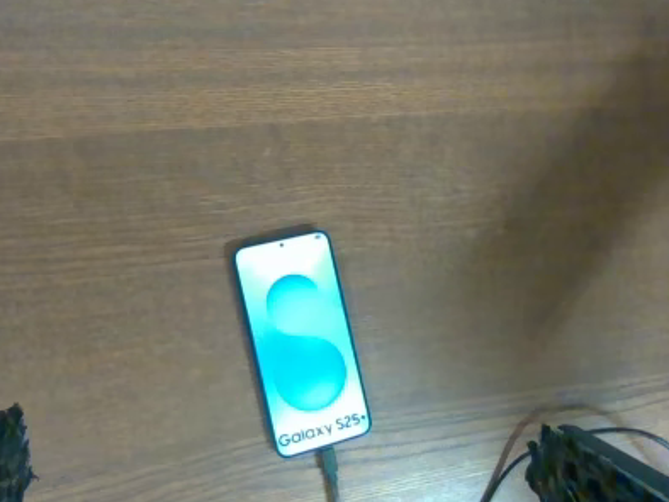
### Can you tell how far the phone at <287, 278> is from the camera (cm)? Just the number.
41.2

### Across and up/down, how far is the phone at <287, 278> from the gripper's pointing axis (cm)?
0.3 to the left, 12.4 down

